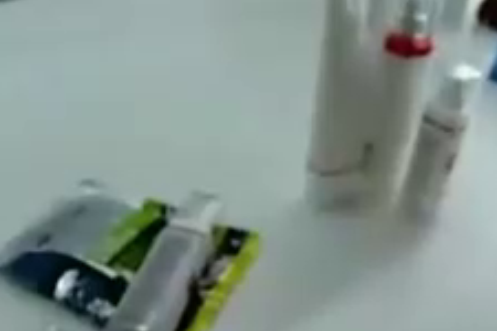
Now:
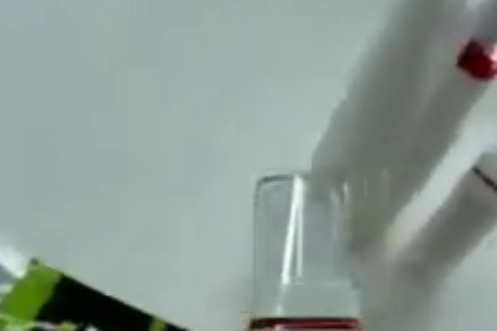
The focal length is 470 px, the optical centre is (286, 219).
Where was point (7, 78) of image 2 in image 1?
[126, 113]
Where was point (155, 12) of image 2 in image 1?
[228, 71]
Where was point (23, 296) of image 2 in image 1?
[139, 216]
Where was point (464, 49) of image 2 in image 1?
[387, 40]
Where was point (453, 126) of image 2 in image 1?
[405, 97]
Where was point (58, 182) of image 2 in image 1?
[164, 164]
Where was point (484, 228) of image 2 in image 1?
[440, 156]
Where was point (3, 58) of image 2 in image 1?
[121, 103]
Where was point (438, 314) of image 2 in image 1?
[430, 234]
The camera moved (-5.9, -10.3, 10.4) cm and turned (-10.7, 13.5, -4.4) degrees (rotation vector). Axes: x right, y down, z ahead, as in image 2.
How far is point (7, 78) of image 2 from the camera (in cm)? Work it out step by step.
In image 1: (126, 113)
Lens distortion: too large to triangulate
Depth: about 26.2 cm
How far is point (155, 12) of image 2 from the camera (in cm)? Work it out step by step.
In image 1: (228, 71)
Lens distortion: too large to triangulate
Depth: about 36.7 cm
